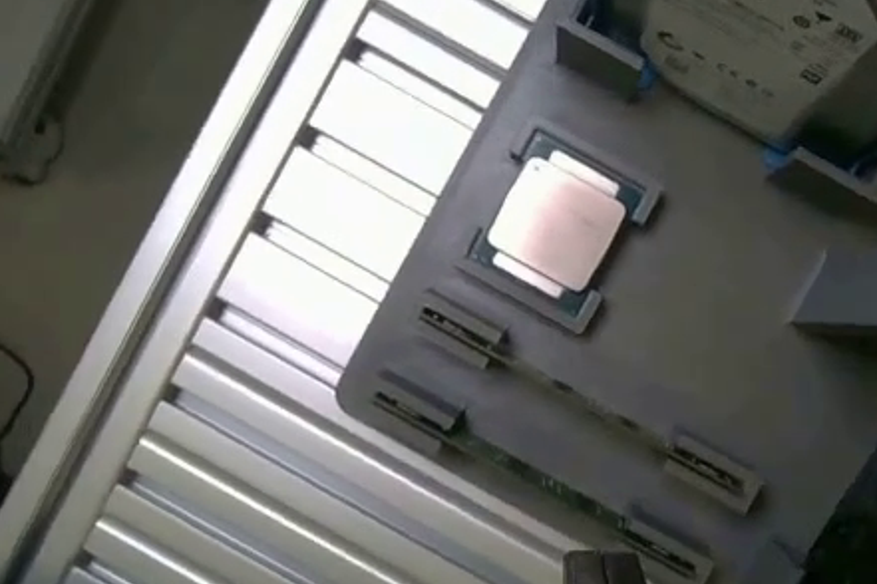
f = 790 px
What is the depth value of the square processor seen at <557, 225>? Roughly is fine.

12 in.

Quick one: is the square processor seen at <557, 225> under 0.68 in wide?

No.

